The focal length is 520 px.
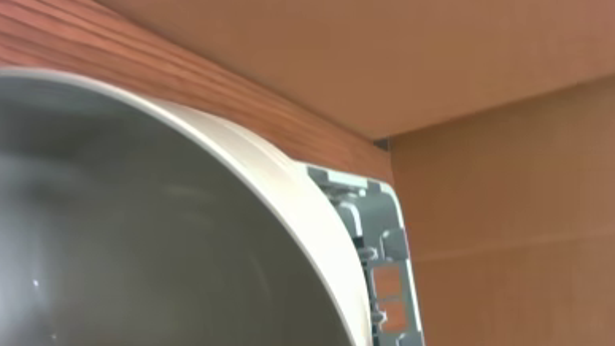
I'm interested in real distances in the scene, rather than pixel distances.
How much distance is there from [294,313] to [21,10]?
0.921 feet

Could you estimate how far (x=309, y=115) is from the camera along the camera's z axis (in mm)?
575

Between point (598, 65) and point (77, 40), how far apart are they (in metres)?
0.49

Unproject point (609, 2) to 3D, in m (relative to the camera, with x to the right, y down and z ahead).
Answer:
(0.257, -0.146, 0.417)

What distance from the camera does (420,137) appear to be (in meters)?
0.72

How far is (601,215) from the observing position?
57.8 cm

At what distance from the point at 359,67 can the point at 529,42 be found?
16.2 centimetres

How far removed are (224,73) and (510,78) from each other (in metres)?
0.30

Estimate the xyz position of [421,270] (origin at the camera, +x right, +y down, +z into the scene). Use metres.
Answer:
(0.160, 0.136, 0.698)

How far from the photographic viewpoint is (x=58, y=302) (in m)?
0.14

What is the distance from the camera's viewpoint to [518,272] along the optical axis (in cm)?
62.4

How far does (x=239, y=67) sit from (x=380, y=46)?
0.417 ft

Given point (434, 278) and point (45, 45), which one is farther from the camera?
point (434, 278)

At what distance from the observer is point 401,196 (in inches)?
28.72

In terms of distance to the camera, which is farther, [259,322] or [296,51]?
[296,51]

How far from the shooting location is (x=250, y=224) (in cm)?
12.1

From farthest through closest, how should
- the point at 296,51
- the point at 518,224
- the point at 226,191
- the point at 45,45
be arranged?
the point at 518,224 > the point at 296,51 > the point at 45,45 > the point at 226,191

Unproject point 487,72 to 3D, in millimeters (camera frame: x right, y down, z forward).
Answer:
(187, -105, 524)

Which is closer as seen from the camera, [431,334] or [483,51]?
[483,51]

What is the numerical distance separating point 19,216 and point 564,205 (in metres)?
0.61

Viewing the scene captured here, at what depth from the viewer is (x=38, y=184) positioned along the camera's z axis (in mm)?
126

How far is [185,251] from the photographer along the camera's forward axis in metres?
0.13

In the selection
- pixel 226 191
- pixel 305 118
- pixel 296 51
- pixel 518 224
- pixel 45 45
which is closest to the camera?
pixel 226 191
